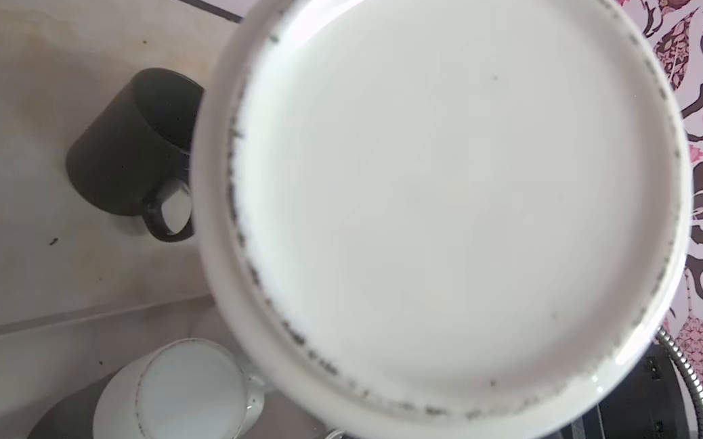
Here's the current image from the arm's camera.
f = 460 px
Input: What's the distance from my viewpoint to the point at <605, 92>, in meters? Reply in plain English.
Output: The z-distance from the camera to the point at <605, 92> is 0.063 m.
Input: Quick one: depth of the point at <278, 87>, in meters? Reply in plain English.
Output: Along the camera's viewing axis, the point at <278, 87> is 0.068 m out.
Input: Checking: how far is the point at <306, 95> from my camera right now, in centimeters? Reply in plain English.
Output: The point at <306, 95> has a depth from the camera of 6.9 cm.
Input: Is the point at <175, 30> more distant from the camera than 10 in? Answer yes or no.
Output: yes
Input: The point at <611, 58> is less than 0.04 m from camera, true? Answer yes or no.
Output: no
